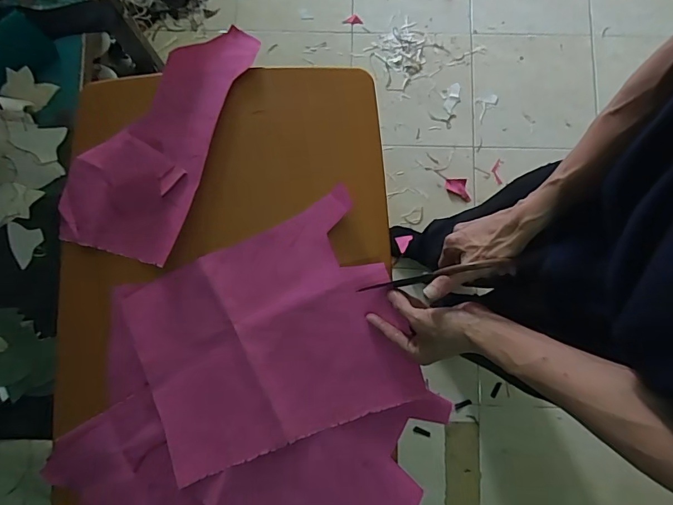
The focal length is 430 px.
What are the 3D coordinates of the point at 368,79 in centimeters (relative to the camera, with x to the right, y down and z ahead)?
(4.9, -26.6, 66.1)

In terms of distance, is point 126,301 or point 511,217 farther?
point 126,301

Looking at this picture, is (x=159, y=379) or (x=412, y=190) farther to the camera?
(x=412, y=190)

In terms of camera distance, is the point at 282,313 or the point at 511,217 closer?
the point at 511,217

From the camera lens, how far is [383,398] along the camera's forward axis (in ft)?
1.873

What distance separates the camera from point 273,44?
1.468 meters

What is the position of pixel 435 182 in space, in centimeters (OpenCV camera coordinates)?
(32.1, -22.7, 139.8)

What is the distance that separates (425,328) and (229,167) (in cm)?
38.4

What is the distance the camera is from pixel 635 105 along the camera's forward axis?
388 mm

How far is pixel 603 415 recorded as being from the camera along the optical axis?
369 mm

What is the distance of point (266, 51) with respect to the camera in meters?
1.461

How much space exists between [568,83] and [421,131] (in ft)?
1.716

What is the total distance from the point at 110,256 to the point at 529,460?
136.4 cm

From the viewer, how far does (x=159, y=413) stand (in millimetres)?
580

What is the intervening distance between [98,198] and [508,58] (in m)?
1.382

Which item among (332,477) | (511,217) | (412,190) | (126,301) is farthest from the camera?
(412,190)

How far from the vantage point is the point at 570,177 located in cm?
43.3

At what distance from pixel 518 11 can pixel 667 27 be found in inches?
20.29

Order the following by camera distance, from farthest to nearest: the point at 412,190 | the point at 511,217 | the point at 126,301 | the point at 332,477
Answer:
the point at 412,190 → the point at 126,301 → the point at 332,477 → the point at 511,217

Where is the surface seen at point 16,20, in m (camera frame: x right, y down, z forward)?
(-0.563, -0.409, 0.759)

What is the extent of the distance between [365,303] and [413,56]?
118.1 centimetres

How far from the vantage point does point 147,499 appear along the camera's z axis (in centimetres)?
57.1

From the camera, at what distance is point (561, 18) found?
1.498 metres
